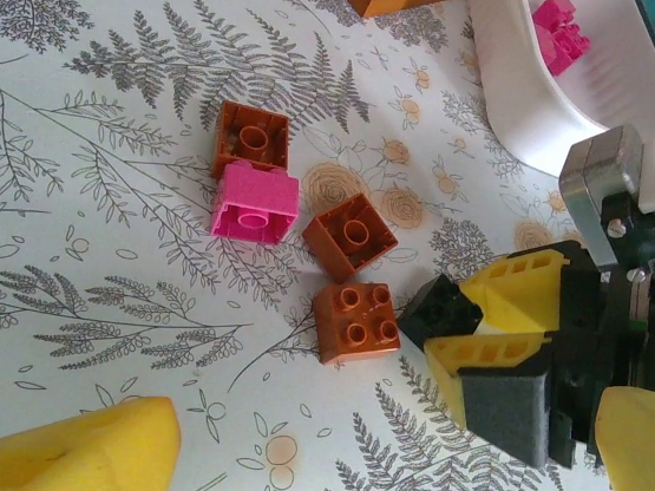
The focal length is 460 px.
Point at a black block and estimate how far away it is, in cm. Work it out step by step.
Pixel: (438, 312)
Opposite edges: (414, 343), (461, 295)
Size in the image = sqrt((461 - 414)**2 + (343 - 295)**2) = 67 px
Actual size ~ 3.4 cm
Distance = focal length * actual size / size in the image = 460 * 3.4 / 67 = 23.3 cm
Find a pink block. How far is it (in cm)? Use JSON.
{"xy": [257, 200], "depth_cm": 18.9}
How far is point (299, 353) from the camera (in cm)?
20.4
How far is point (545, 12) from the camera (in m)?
0.421
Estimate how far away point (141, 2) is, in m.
0.240
